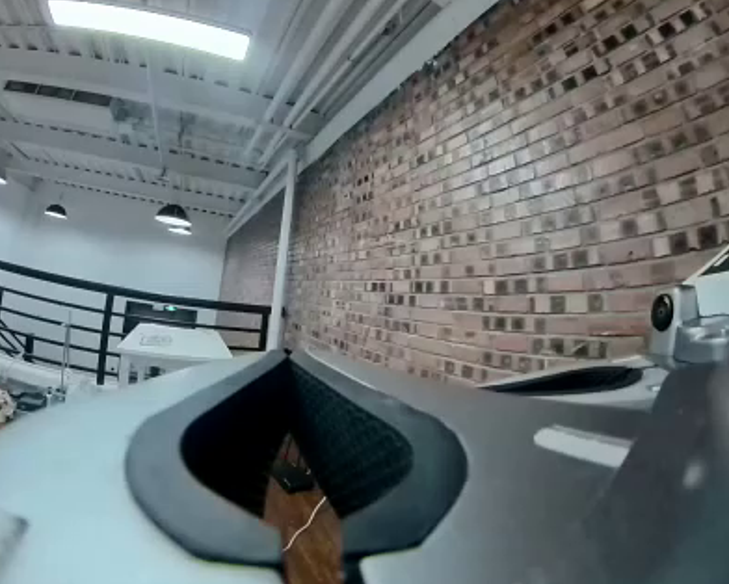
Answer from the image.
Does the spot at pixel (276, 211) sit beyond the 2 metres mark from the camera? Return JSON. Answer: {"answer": true}
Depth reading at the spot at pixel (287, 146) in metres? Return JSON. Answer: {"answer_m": 2.85}
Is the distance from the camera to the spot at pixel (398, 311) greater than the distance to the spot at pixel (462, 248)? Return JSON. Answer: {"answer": true}
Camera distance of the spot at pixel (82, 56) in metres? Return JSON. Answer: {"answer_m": 1.07}
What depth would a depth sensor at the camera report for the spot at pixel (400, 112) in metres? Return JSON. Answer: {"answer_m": 1.42}
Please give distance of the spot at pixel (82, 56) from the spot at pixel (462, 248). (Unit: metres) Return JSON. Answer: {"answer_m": 3.36}
